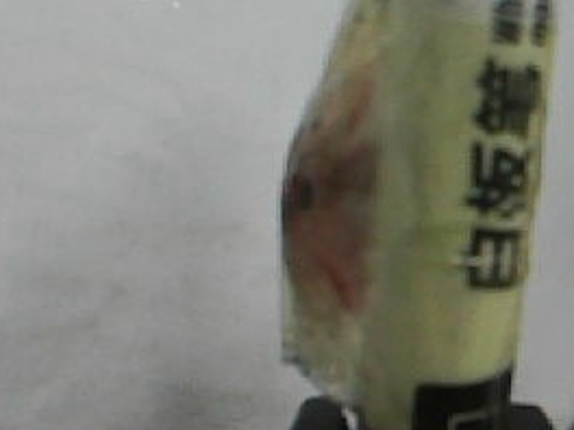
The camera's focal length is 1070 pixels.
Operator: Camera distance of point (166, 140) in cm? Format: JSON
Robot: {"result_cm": 17.8}
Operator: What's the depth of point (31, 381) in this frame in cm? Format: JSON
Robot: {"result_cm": 16.6}
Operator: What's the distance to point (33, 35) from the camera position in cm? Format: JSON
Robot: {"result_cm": 16.7}
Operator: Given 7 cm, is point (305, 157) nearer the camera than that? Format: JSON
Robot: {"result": false}
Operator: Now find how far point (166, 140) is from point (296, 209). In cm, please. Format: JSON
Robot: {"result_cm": 7.9}
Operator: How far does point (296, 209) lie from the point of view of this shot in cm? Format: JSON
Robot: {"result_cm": 10.2}
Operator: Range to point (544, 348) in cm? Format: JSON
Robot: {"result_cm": 22.6}
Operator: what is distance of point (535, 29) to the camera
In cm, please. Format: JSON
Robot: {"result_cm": 7.5}
